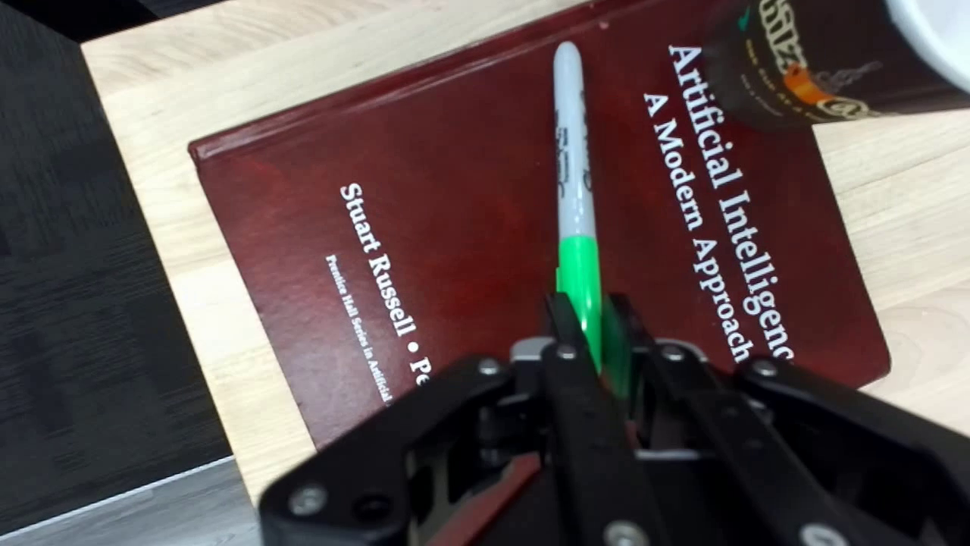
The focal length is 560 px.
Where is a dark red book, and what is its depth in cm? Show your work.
Pixel: (454, 204)
Opposite edges: (275, 354), (821, 159)
Size in the image = sqrt((821 - 275)^2 + (354 - 159)^2) = 580 px
Actual size ≈ 24.1 cm
Depth = focal length * actual size / size in the image = 560 * 24.1 / 580 = 23.3 cm
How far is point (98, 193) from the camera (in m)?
1.047
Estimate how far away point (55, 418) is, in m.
1.063
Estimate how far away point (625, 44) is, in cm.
22.5
